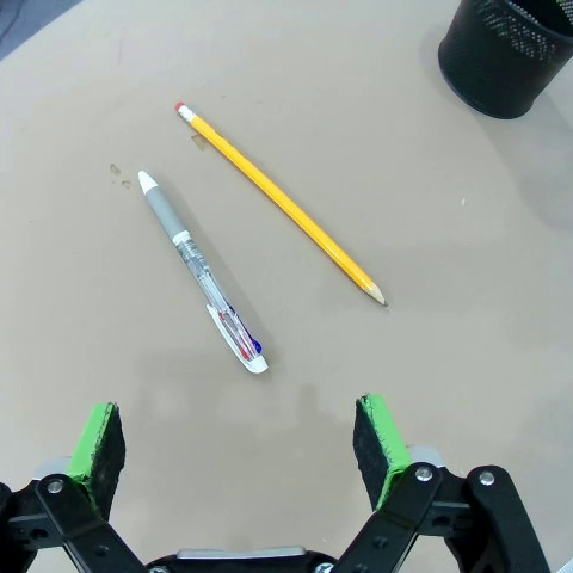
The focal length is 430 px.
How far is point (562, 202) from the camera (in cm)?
22.2
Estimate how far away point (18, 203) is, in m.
0.279
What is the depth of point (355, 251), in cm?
24.1
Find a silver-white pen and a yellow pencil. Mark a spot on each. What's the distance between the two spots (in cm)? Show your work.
Silver-white pen: at (202, 272), depth ≈ 24.7 cm
Yellow pencil: at (278, 203), depth ≈ 24.6 cm
Gap across the image ≈ 6.0 cm
Depth gap = 24.7 - 24.6 = 0.1 cm
Straight-line distance = sqrt(gap across the image^2 + depth gap^2) = sqrt(6.0^2 + 0.1^2) = 6.0 cm
